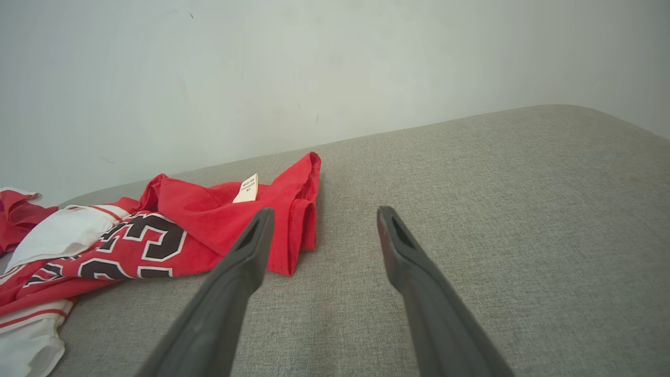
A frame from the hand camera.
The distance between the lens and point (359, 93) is 20.4 in.
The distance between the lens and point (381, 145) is 14.2 in.
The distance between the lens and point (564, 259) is 6.5 in.
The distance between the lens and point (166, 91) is 20.7 in.
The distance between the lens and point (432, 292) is 2.7 in.
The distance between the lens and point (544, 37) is 17.6 in.
